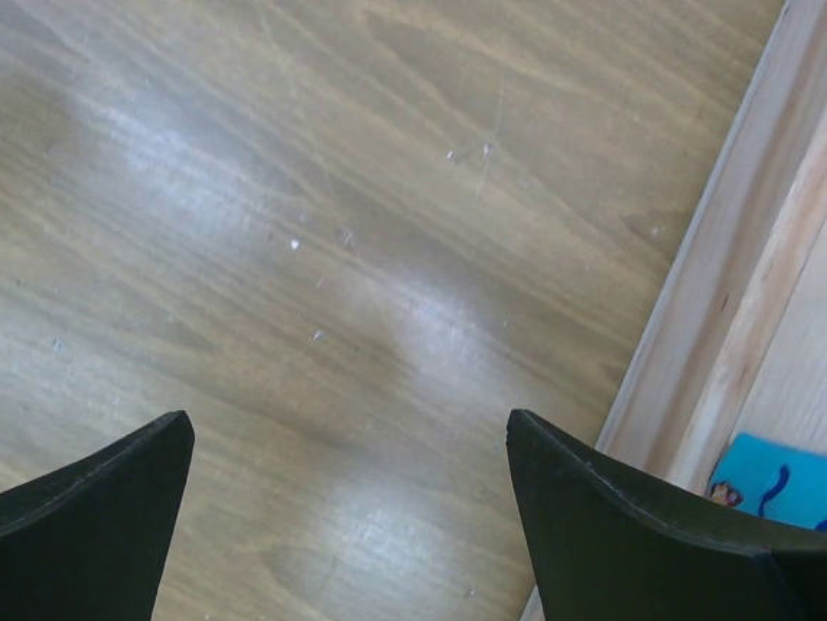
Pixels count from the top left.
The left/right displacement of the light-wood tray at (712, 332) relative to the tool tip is 5 inches to the right.
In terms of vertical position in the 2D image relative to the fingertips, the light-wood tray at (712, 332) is further up.
